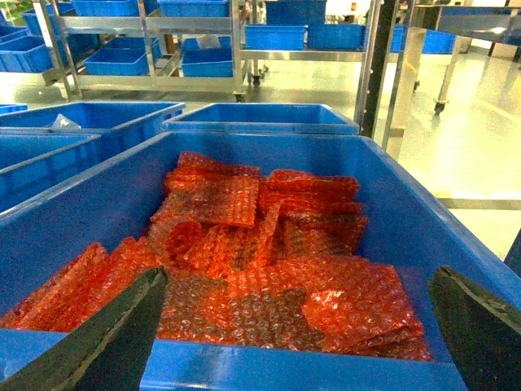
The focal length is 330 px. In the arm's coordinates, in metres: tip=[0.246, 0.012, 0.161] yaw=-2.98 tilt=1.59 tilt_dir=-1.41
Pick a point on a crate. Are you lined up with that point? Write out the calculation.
Crate: pixel (407, 204)
Spot straight below the gripper: (287, 374)
Error right in the picture ~ 0.124 m
Error up in the picture ~ 0.193 m
Picture right, in the arm's axes = (cos(yaw), sin(yaw)) = (cos(-2.98), sin(-2.98)) = (-0.987, -0.161)
Picture up, in the arm's axes = (-sin(yaw), cos(yaw)) = (0.161, -0.987)
Move = error right * picture right + error up * picture up = 0.124 * (-0.987, -0.161) + 0.193 * (0.161, -0.987) = (-0.091, -0.210) m
Target = tip + move = (0.246, 0.012) + (-0.091, -0.210) = (0.155, -0.198) m
Length of the move = sqrt((-0.091)**2 + (-0.210)**2) = 0.229 m
Lined up (within 0.02 m)? 0.229 >= 0.02, so no
